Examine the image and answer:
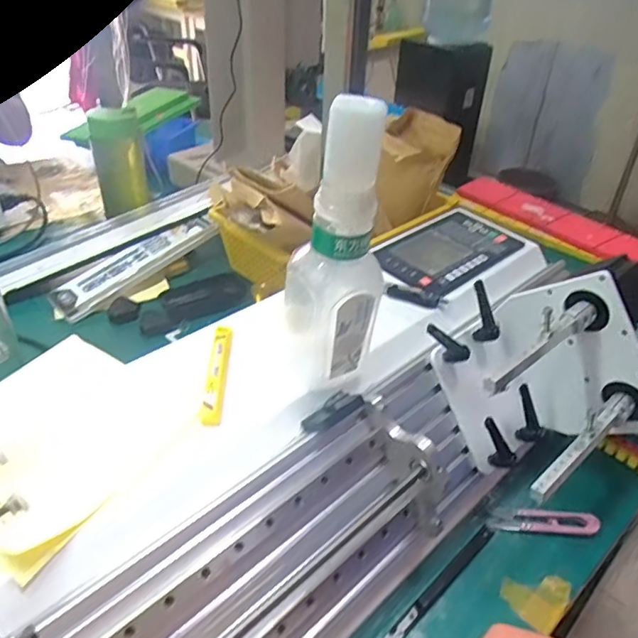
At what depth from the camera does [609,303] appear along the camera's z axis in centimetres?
43.5

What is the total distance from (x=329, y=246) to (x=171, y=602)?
23.3 centimetres

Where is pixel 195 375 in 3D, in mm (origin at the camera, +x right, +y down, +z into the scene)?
(-93, 42, 422)

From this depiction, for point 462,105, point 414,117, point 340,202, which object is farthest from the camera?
point 462,105

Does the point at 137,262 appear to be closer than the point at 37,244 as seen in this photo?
Yes

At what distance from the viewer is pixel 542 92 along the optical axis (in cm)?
202.2

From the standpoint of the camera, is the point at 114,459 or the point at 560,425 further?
the point at 560,425

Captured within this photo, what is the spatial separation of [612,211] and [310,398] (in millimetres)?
2137

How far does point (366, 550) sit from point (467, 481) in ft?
0.439

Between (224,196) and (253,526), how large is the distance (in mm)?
457

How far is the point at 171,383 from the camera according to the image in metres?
0.416

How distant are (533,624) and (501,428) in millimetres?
161

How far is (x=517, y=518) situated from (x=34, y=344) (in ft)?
1.829

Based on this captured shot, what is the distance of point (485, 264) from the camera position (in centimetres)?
59.0

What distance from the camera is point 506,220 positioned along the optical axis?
0.932 m

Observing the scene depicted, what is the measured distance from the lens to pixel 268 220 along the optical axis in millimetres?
640

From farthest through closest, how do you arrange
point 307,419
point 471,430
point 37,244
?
point 37,244 > point 471,430 > point 307,419

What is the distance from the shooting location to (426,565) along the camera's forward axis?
461 mm

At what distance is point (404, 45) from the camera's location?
2.024m

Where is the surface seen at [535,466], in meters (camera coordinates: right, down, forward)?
(0.204, 0.139, 0.529)

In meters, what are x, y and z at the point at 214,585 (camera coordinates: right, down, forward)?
(-0.062, 0.160, 0.337)

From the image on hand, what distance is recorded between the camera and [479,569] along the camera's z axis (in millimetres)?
464
